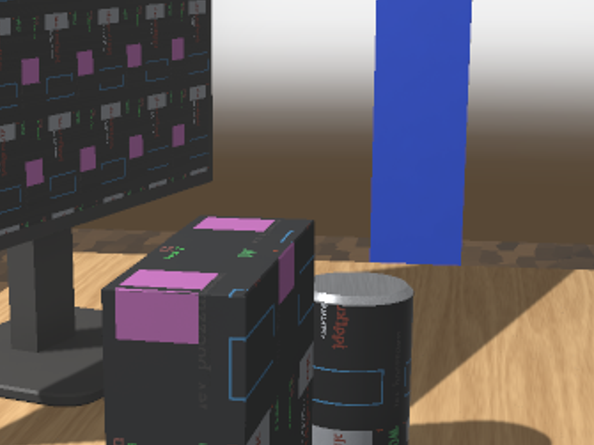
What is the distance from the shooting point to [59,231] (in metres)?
1.093

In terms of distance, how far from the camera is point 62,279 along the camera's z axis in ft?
3.671

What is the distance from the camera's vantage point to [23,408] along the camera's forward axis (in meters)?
0.991

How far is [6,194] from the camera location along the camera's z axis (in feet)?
3.355

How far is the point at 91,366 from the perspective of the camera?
1061 mm
